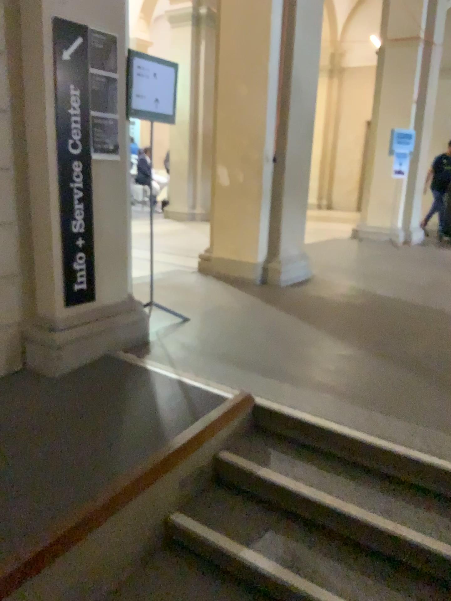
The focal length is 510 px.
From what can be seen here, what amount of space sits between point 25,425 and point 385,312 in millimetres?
3021

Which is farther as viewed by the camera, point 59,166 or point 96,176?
point 96,176

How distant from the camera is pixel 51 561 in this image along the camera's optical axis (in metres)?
1.62

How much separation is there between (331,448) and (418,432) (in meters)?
0.40

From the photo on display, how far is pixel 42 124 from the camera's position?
258 cm

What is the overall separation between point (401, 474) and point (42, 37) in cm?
265

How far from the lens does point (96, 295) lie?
309 centimetres

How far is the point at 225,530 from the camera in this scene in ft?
6.63

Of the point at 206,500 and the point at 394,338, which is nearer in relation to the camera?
the point at 206,500

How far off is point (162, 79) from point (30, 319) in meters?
1.79

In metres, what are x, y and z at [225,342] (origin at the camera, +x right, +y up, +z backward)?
(-0.01, -0.29, -3.37)

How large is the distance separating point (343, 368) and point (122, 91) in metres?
2.08

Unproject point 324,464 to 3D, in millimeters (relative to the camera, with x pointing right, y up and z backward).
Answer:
(445, -757, -2307)

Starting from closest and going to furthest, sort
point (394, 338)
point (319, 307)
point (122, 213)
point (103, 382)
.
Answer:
point (103, 382) → point (122, 213) → point (394, 338) → point (319, 307)

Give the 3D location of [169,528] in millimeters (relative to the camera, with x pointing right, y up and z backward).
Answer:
(-236, -946, -2088)

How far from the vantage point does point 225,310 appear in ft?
13.5

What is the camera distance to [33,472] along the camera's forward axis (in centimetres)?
205

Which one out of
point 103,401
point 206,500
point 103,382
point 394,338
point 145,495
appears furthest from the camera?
point 394,338

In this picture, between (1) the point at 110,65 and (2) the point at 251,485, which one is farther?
(1) the point at 110,65

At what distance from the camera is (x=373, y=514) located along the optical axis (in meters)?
1.95

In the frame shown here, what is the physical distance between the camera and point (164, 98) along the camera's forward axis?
11.2ft

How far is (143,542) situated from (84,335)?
1292mm

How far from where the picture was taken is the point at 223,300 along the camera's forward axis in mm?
4395
